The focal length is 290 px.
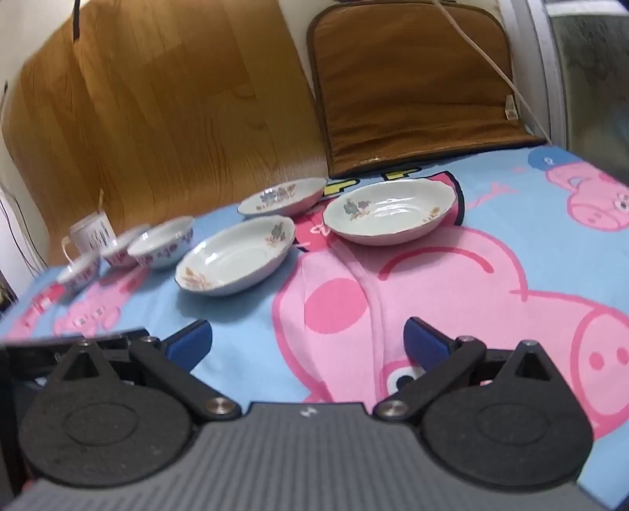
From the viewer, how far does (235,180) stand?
1.590ft

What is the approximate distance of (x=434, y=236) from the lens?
207 millimetres

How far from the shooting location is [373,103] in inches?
15.93

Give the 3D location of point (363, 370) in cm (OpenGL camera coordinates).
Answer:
(2.6, -5.5, -13.3)

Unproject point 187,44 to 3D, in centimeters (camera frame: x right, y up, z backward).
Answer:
(-19.5, 34.2, -35.7)

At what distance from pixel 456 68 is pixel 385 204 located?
30.9 cm

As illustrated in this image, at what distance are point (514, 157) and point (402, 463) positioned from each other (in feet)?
1.339

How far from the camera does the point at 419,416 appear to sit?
0.055 metres

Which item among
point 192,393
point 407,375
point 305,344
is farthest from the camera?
point 305,344

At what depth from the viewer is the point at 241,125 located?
44.6cm

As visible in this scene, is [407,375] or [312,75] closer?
[407,375]

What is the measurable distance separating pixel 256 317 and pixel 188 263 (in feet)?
0.337

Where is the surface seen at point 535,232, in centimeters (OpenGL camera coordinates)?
(17.8, 1.8, -18.1)

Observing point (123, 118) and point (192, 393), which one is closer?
point (192, 393)

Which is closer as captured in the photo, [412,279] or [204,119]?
[412,279]

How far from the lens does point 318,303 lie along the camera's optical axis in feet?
0.582

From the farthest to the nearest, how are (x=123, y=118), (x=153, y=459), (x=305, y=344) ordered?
(x=123, y=118) > (x=305, y=344) > (x=153, y=459)

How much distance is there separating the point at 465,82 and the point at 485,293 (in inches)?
15.68

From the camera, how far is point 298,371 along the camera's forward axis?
0.460ft

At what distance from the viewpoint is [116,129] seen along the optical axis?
0.437 meters

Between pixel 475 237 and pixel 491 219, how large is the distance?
3.3 centimetres

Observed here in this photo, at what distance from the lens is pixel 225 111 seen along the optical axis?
1.416 ft

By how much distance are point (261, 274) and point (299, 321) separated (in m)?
0.050
